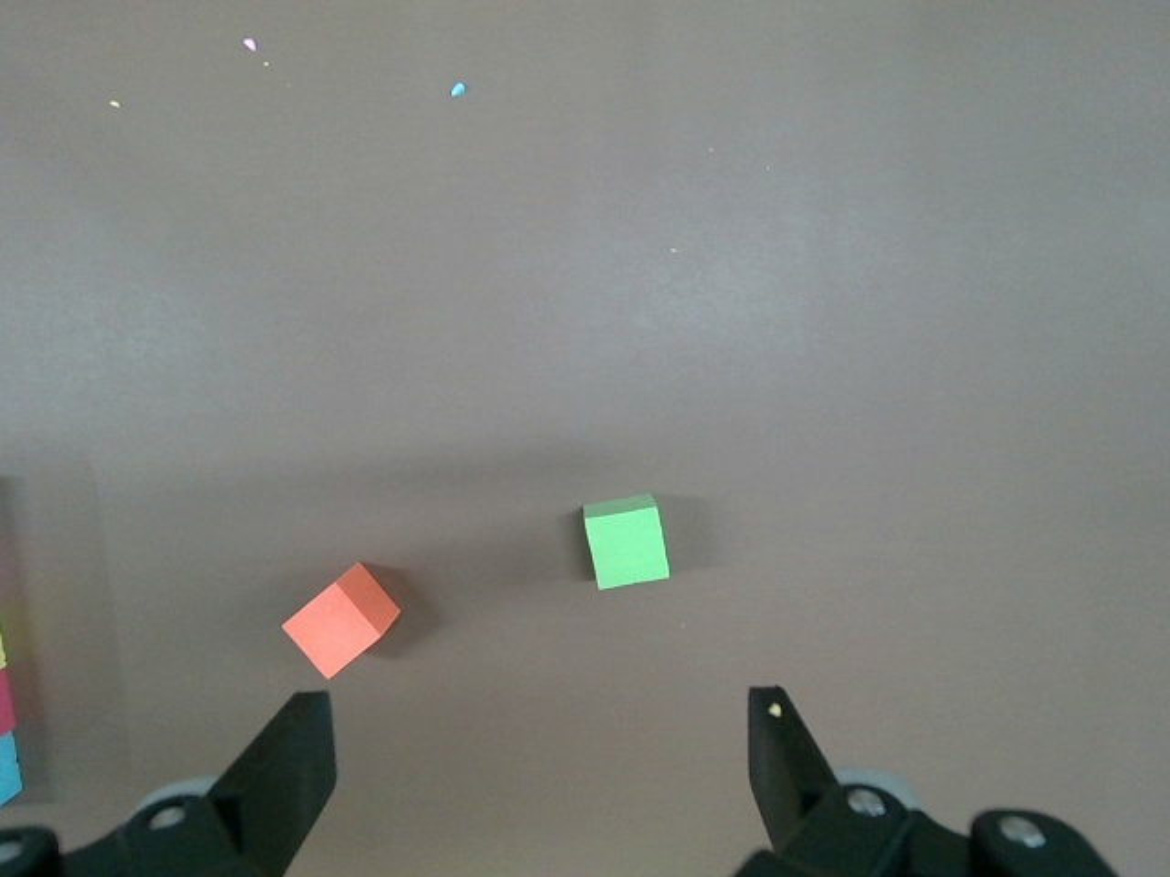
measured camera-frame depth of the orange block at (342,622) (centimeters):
57.7
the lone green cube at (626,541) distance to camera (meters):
0.565
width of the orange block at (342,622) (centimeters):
8.0
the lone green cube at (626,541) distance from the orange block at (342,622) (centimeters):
24.1
